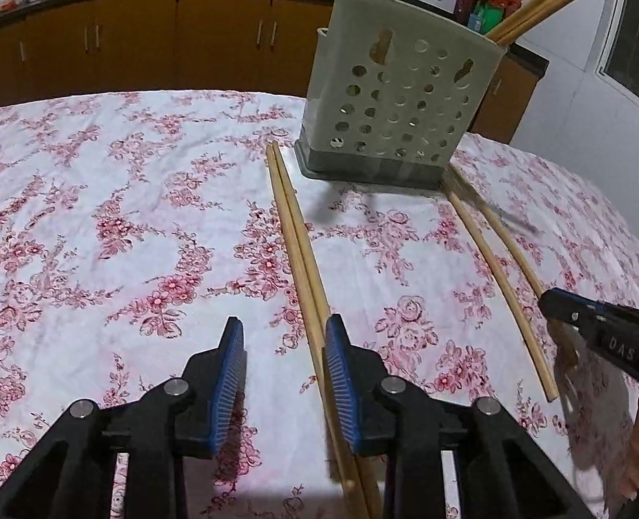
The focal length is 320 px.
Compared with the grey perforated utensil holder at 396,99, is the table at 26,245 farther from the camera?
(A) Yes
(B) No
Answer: B
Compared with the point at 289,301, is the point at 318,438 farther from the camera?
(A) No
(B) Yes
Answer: A
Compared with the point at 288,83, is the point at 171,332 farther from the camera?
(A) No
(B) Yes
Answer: A
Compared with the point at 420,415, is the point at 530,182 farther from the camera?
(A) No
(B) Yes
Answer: B
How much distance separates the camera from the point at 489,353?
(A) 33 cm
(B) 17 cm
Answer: B
